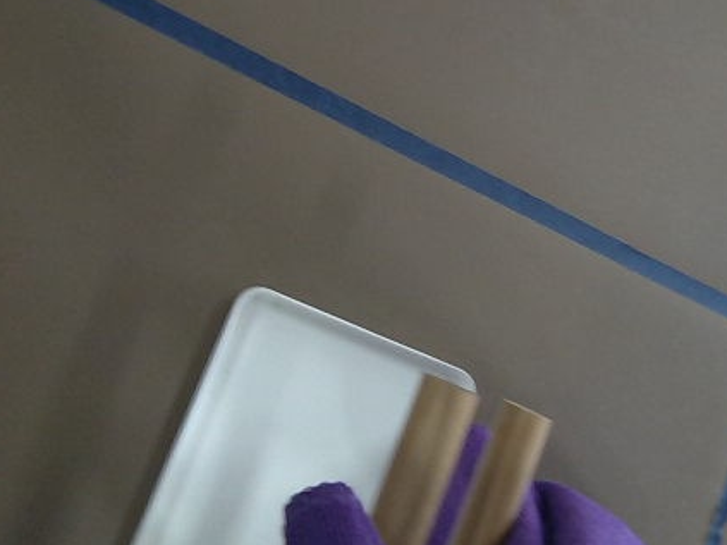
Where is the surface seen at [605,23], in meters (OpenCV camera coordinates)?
(0.112, -0.115, 0.356)

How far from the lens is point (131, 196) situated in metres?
0.306

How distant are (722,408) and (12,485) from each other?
12.52 inches

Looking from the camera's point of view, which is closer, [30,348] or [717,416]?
[30,348]

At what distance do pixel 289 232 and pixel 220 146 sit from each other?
4.3 cm

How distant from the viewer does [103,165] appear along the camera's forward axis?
0.991 ft

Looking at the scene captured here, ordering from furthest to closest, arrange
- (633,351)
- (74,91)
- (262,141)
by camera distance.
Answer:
(633,351) → (262,141) → (74,91)

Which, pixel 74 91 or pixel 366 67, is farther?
pixel 366 67

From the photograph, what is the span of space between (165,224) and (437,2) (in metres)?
0.145

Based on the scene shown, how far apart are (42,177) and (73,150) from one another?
0.57 inches

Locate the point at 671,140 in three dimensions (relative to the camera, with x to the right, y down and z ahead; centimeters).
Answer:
(14.7, -6.3, 37.1)

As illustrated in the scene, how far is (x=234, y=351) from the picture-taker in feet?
1.047

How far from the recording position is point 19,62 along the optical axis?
11.43 inches

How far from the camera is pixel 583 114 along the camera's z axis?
0.356m

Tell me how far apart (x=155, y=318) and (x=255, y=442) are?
6.3 centimetres

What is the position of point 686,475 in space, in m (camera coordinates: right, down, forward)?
(0.158, 0.100, 0.388)

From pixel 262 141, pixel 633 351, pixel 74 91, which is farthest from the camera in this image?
pixel 633 351

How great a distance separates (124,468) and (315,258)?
0.107 m

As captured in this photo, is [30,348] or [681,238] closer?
[30,348]

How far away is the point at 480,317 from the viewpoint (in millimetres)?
350

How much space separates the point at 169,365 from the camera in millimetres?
315

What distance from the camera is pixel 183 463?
1.039 ft

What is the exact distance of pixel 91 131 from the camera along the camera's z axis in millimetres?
300
